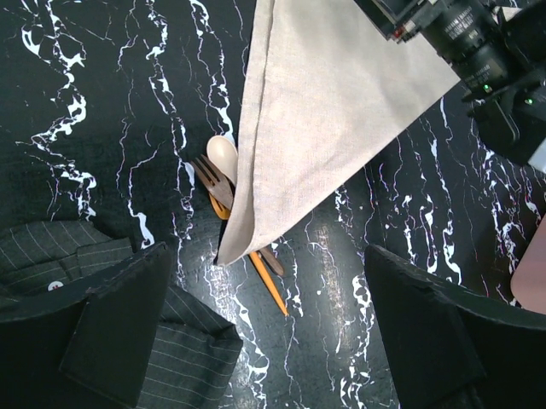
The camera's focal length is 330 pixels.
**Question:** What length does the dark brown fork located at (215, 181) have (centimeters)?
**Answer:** 6.1 cm

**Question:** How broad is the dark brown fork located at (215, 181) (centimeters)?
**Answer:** 2.3 cm

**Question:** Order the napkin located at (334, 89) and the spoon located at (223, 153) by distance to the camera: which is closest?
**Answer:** The spoon

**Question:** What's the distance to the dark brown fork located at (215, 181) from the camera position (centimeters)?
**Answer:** 35.9 cm

